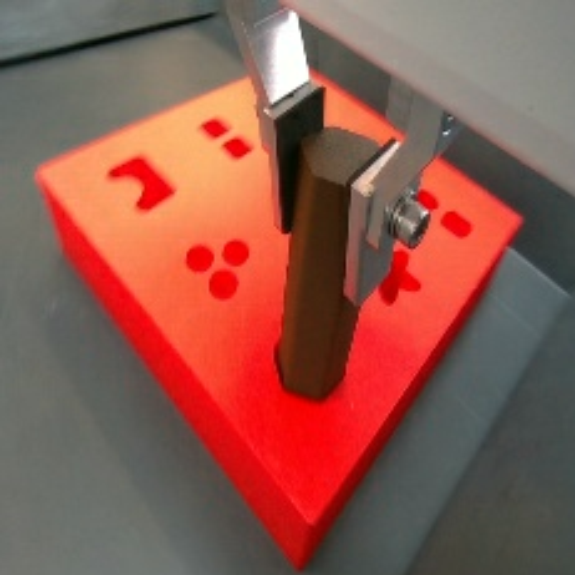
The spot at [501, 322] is 0.0 cm above the table.
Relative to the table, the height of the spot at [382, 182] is 14.3 cm.
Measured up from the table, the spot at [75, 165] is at 4.9 cm.
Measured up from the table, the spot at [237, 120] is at 5.0 cm.
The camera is 20.6 cm above the table.
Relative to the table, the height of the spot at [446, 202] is 4.9 cm.
